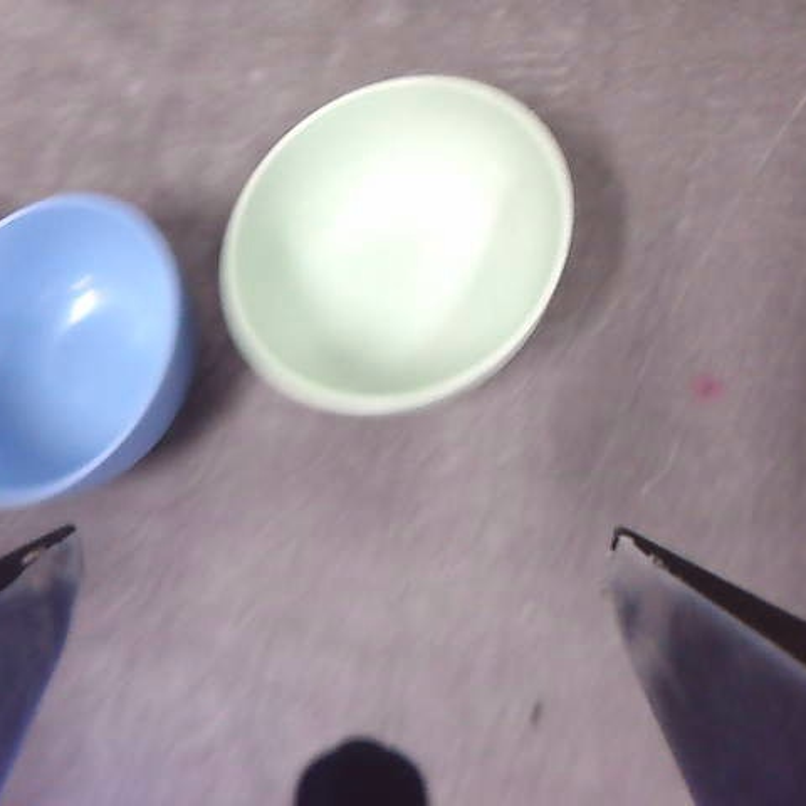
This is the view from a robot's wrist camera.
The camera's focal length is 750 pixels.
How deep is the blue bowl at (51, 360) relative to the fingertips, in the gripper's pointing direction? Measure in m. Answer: 0.258 m
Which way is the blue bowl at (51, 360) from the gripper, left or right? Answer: left
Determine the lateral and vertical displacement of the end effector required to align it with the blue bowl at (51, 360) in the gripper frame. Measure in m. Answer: left 0.150 m, down 0.047 m
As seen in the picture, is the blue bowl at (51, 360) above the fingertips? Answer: yes
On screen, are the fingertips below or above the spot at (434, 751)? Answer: above
